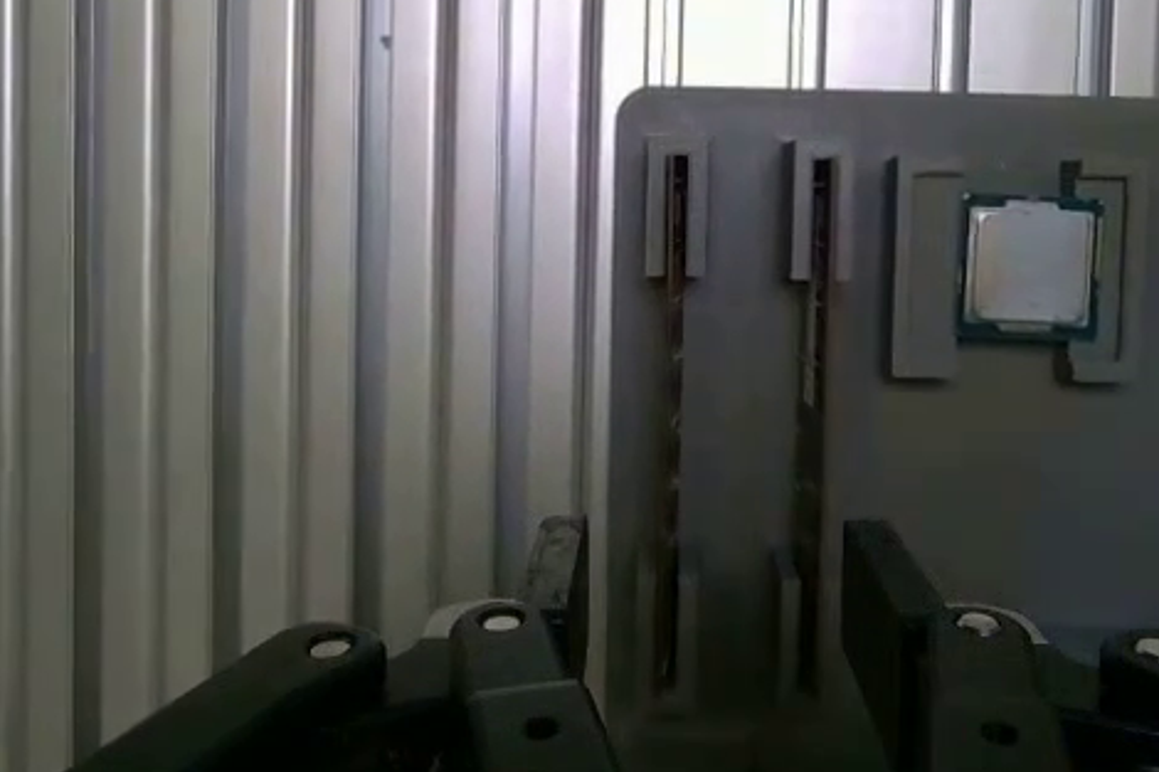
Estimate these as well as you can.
> What's the camera depth reading for the small square silver processor chip, in centimetres?
About 24.7 cm.
> Before I pick it up, is the small square silver processor chip wider than 2.2 cm?
yes
